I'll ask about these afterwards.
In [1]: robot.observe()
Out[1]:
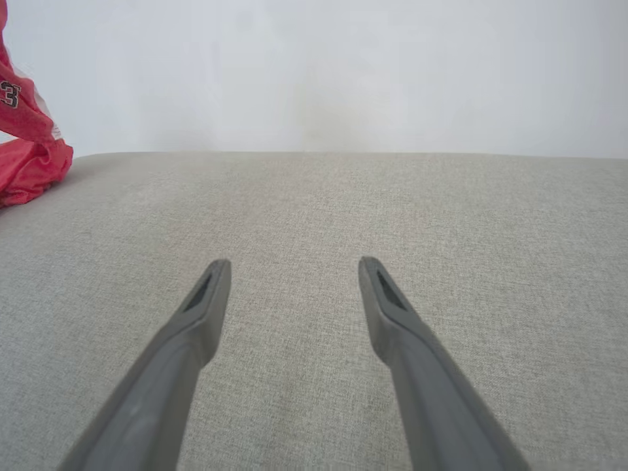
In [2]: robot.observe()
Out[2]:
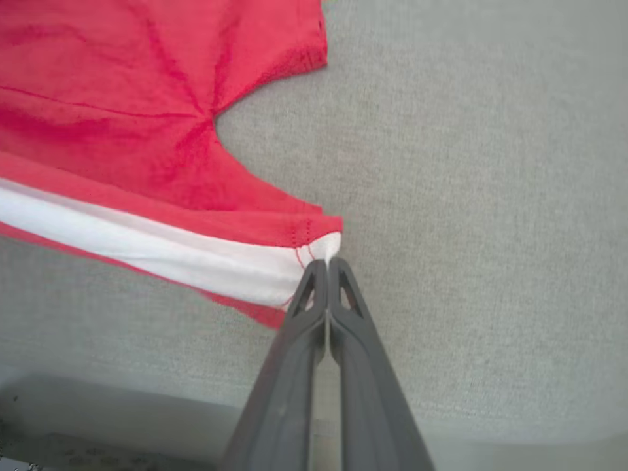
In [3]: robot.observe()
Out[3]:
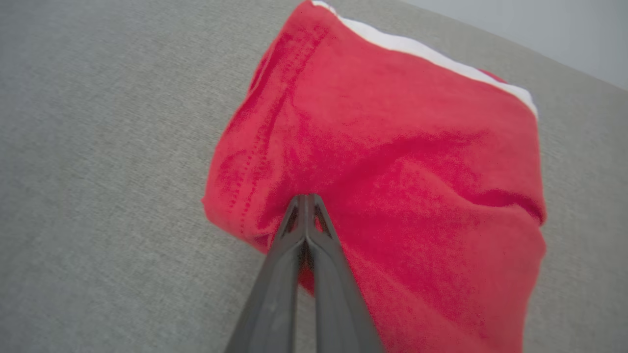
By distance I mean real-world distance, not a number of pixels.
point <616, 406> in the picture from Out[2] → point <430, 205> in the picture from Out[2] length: 8 inches.
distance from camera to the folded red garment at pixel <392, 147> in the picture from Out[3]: 5 inches.
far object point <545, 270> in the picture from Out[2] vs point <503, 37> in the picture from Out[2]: Point <503, 37> in the picture from Out[2].
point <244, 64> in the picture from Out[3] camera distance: 7 inches.
